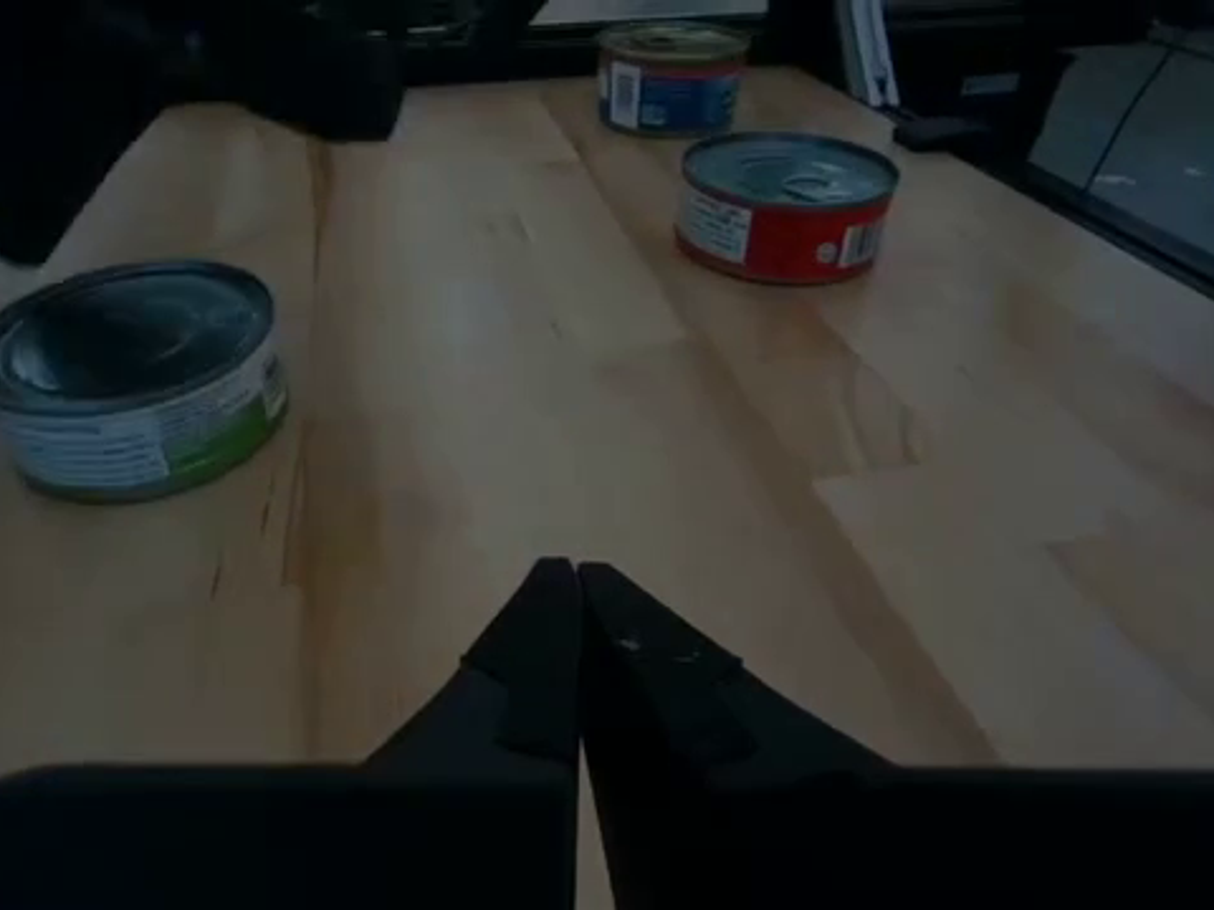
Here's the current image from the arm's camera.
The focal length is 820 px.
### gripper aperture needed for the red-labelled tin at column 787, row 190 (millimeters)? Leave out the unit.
74

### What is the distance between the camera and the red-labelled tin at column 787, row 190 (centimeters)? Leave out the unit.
30

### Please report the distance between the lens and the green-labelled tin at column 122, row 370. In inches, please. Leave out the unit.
9

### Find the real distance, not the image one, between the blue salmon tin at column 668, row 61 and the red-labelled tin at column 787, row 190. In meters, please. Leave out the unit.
0.17

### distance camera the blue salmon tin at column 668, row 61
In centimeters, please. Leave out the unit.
43

